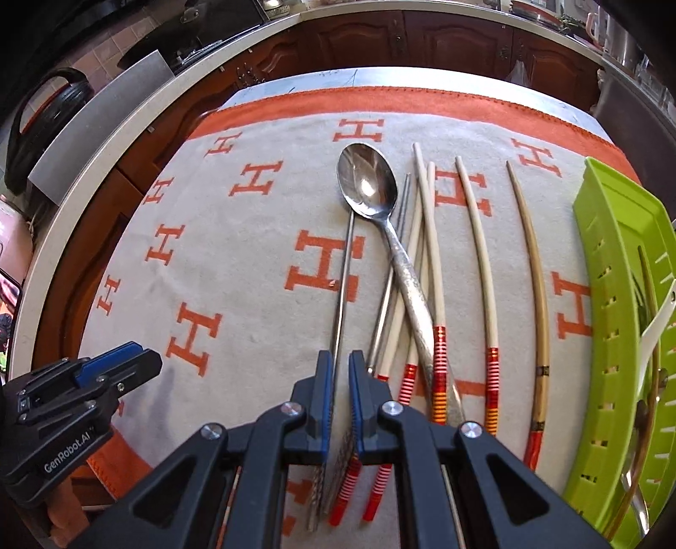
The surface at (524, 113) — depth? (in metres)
0.190
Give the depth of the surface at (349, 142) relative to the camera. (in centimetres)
20.6
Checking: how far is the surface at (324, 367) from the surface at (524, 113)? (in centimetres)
34.1
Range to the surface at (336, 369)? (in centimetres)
13.3
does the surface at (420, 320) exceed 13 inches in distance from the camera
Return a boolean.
False
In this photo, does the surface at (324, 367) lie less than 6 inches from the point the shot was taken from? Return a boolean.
True
